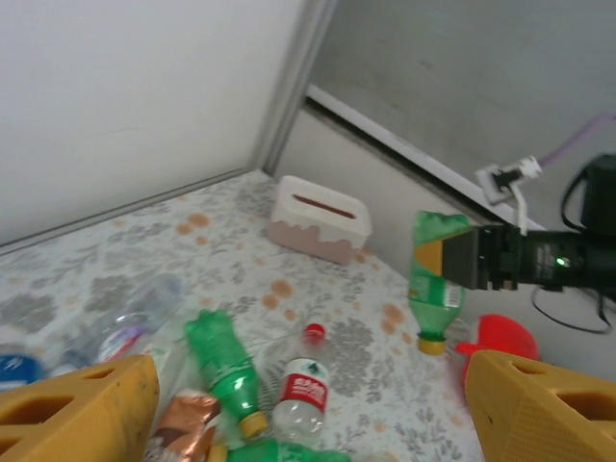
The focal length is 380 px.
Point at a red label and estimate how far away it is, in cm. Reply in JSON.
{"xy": [300, 387], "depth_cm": 44.3}
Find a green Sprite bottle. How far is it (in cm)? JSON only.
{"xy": [268, 447], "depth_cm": 39.0}
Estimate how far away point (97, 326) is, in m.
0.469
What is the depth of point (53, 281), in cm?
49.6
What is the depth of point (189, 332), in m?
0.477
